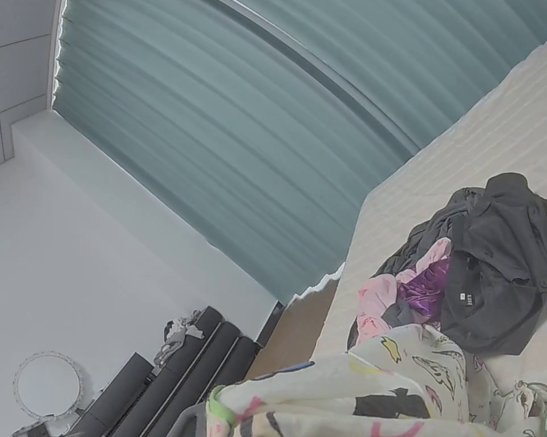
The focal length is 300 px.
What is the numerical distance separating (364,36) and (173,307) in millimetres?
2264

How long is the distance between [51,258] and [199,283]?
1.238m

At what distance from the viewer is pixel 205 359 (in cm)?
184.1

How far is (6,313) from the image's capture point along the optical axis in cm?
147.1

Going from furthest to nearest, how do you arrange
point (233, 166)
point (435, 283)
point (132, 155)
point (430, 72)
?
point (132, 155) > point (233, 166) > point (430, 72) > point (435, 283)

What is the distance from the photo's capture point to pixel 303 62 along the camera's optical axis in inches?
57.73

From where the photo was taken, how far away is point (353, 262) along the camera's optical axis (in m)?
1.017

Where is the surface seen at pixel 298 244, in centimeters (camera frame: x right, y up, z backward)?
(18.3, -18.5, -214.0)

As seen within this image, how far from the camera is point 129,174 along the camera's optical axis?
234.3cm

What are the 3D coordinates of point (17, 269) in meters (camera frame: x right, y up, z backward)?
(-1.929, -0.346, -1.680)

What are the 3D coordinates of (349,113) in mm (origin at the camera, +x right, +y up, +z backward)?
(403, 543, -1528)

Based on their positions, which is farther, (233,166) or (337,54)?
(233,166)

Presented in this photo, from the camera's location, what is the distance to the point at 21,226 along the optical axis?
6.135ft

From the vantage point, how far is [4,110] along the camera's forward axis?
1.752 metres

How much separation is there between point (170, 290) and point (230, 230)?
0.691 meters

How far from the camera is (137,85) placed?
185.8cm

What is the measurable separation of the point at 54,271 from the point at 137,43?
1795mm

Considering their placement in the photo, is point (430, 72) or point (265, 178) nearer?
point (430, 72)

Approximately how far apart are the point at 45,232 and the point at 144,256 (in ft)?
2.965

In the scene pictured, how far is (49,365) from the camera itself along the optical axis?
1.471m

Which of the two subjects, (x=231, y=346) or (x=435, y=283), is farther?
(x=231, y=346)

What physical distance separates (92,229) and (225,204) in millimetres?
1194

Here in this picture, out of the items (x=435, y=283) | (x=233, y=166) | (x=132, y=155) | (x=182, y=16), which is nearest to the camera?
(x=435, y=283)
